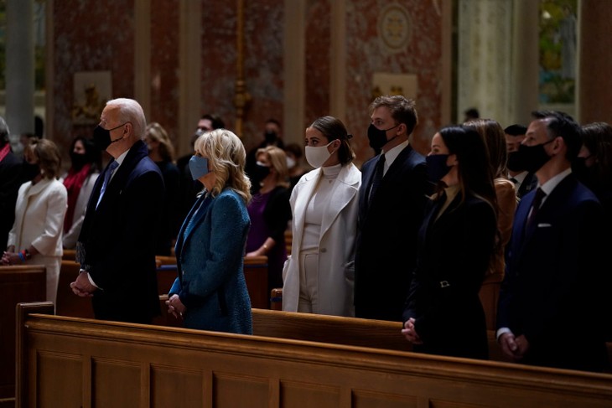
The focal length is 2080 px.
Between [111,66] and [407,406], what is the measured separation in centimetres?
1889

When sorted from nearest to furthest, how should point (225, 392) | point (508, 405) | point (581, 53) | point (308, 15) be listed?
point (508, 405), point (225, 392), point (581, 53), point (308, 15)

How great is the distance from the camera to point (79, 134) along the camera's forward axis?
26.9m

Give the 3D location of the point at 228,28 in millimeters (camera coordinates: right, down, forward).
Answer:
(-973, -2209, 26078)

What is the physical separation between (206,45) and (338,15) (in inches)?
66.7

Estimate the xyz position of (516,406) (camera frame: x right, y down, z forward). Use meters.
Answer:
(0.76, 0.73, 7.49)

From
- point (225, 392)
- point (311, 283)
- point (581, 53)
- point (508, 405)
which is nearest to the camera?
point (508, 405)

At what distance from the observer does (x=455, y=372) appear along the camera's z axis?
7.72m

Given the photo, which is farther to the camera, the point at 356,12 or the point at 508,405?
the point at 356,12

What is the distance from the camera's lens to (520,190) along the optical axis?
39.5ft

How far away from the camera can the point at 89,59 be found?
26.8 m

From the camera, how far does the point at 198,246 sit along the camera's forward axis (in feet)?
33.3

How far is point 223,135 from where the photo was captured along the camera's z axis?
33.7 ft

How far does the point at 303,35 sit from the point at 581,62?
34.0 feet

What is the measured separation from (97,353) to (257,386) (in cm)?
127

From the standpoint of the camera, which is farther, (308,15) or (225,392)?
(308,15)

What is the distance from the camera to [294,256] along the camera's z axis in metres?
11.5

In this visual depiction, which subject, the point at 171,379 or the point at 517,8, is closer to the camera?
the point at 171,379

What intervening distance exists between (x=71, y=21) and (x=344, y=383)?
63.2ft

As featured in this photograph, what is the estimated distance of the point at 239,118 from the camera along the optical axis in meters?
25.8

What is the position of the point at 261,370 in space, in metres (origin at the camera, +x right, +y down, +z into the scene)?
(-0.19, 0.70, 8.78)

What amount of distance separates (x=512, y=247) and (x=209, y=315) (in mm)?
1926

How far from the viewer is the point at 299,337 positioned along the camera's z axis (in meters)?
10.7
